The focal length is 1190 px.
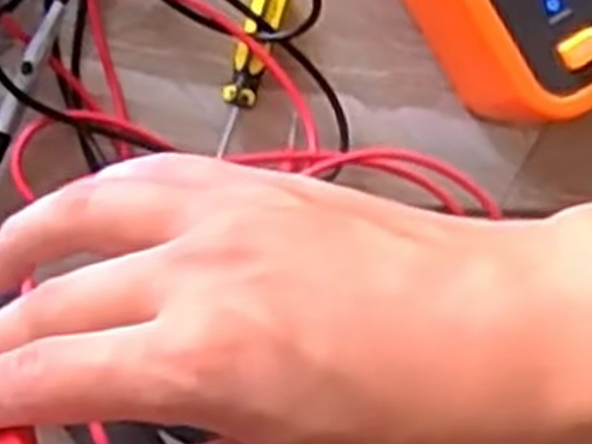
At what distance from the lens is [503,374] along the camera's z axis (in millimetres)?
269

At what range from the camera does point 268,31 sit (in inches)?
19.06

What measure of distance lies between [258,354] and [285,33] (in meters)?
0.24

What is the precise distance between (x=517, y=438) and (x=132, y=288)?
9.2cm

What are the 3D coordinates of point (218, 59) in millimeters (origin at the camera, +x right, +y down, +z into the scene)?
(-32, -68, 500)

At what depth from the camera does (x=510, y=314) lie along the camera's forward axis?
0.27 m

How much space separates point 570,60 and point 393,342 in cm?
23.3

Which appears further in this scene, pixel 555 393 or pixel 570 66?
pixel 570 66

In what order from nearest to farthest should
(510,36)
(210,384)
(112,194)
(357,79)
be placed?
(210,384), (112,194), (510,36), (357,79)

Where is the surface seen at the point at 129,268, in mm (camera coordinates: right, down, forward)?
(-40, 11, 283)

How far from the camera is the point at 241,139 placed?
50.1cm

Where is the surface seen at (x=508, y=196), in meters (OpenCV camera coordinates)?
(0.090, -0.011, 0.534)

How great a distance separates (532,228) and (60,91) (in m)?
0.24

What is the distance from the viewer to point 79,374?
269 millimetres

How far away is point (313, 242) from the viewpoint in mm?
281

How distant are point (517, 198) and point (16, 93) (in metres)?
0.22

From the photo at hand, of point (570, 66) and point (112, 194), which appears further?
point (570, 66)

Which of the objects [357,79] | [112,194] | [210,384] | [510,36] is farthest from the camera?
[357,79]

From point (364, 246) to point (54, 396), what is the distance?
8.0cm

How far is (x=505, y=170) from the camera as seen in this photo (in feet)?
1.75

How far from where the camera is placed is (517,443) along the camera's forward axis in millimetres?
272

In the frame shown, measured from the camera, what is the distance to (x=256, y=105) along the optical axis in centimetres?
50.1

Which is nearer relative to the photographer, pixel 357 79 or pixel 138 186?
pixel 138 186
